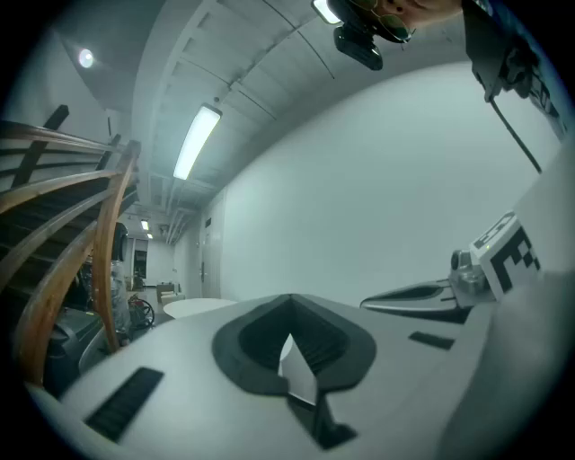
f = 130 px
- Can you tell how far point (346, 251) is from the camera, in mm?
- About 582 millimeters.
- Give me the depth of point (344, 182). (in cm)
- About 62.6 centimeters.
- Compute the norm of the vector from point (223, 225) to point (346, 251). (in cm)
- About 133.6 centimeters.
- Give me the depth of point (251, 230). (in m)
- About 1.082 meters.
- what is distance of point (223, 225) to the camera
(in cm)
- About 146.0 centimeters.
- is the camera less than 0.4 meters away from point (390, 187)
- No.
